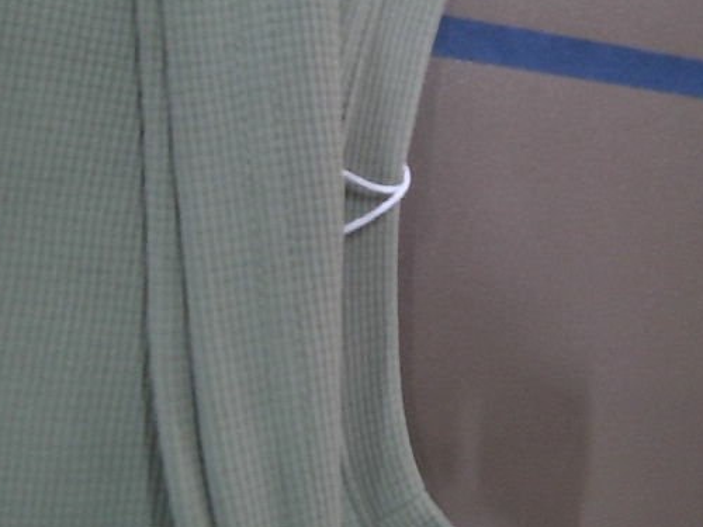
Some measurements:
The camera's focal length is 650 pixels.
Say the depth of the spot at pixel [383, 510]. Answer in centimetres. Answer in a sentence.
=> From the lens, the spot at pixel [383, 510] is about 14.6 cm away.
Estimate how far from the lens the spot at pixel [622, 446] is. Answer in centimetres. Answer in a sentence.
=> The spot at pixel [622, 446] lies at roughly 15.9 cm from the camera.
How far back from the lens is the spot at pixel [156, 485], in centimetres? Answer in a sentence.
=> The picture puts the spot at pixel [156, 485] at a depth of 13.7 cm.
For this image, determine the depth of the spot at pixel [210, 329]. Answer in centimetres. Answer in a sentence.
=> Relative to the camera, the spot at pixel [210, 329] sits at a depth of 13.3 cm.
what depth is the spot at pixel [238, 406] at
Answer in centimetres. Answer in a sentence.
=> Looking through the camera, the spot at pixel [238, 406] is about 13.3 cm away.
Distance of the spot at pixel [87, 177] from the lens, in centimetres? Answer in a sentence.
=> Measured from the camera, the spot at pixel [87, 177] is 13.5 cm away.
